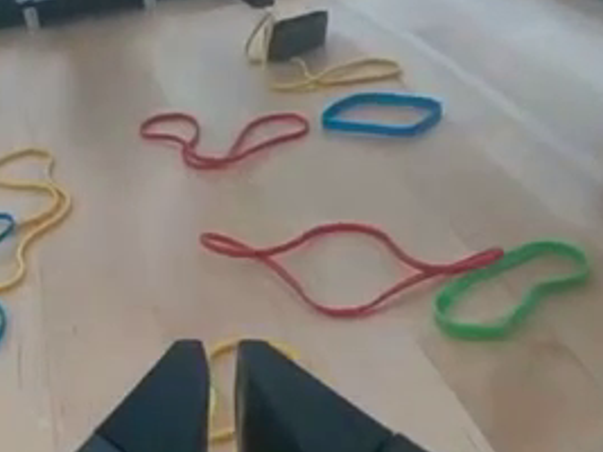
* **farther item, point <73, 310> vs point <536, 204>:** Point <536, 204>.
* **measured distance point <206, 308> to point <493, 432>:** 0.119 m.
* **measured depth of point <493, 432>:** 0.253 m.
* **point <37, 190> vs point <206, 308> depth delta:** 0.084 m.
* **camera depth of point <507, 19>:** 0.574 m.
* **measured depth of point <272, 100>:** 0.475 m.
